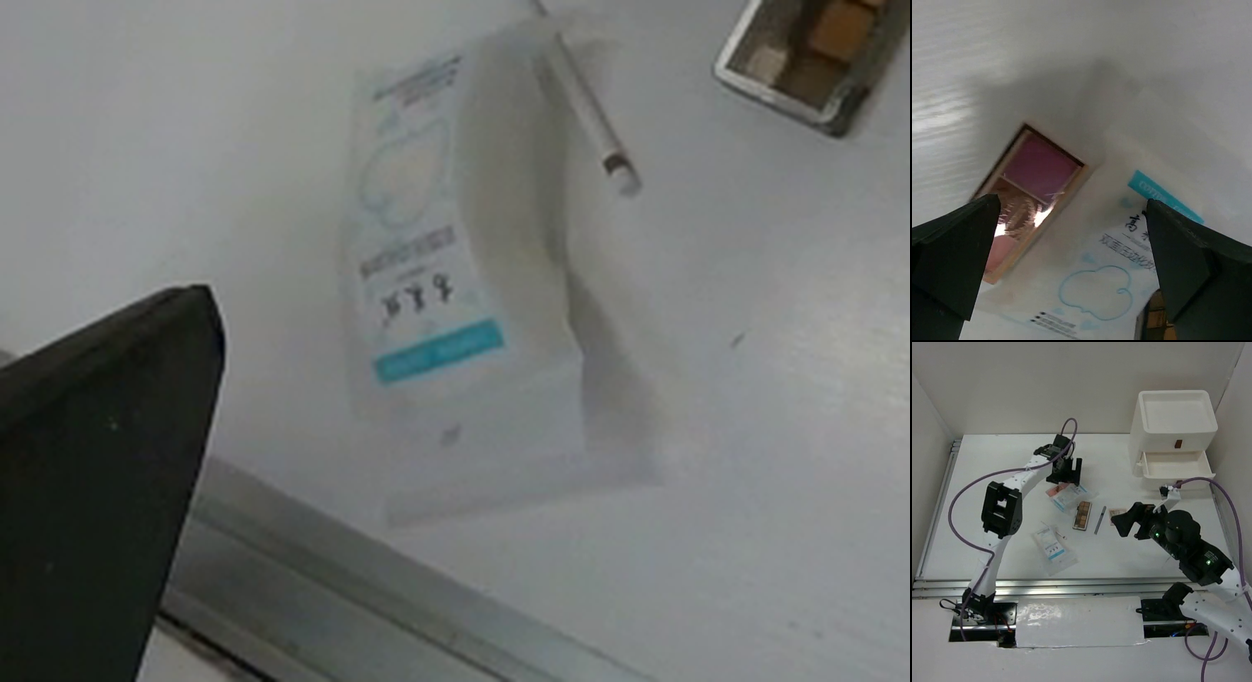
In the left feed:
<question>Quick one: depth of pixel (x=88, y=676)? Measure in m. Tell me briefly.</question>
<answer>Pixel (x=88, y=676) sits 0.127 meters from the camera.</answer>
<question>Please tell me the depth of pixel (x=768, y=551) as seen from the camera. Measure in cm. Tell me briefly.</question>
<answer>Relative to the camera, pixel (x=768, y=551) sits at a depth of 39.8 centimeters.</answer>
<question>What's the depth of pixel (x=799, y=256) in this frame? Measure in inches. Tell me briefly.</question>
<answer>The distance from the camera to pixel (x=799, y=256) is 16.0 inches.</answer>
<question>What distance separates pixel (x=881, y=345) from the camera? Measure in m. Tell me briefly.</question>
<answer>The range from the camera to pixel (x=881, y=345) is 0.385 meters.</answer>
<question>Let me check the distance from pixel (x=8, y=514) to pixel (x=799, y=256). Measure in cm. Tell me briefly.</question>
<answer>Measured point to point, pixel (x=8, y=514) and pixel (x=799, y=256) are 33.2 centimeters apart.</answer>
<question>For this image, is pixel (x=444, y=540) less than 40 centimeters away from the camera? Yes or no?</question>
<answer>No</answer>
